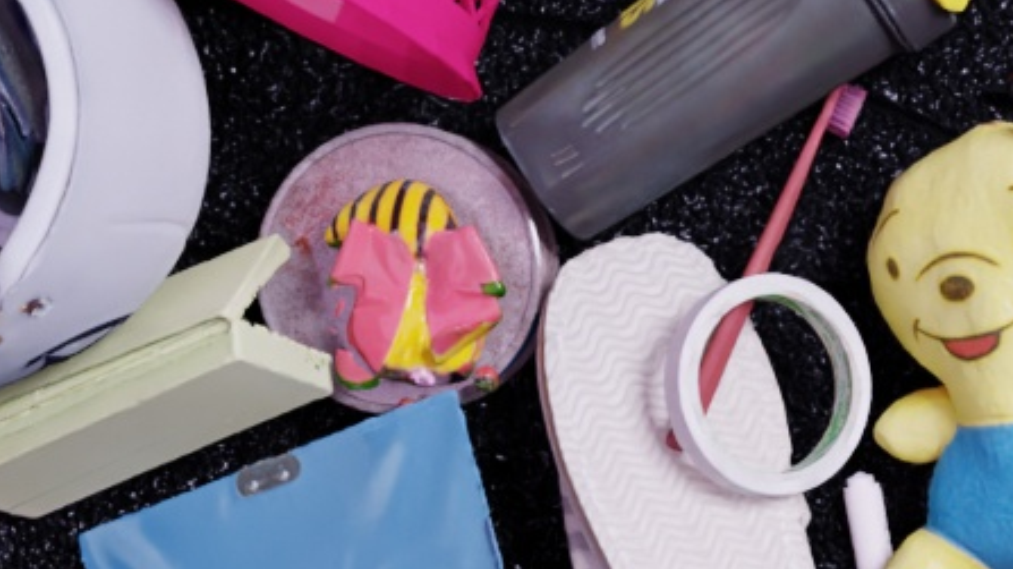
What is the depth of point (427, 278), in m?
0.88
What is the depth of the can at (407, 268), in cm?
94.7
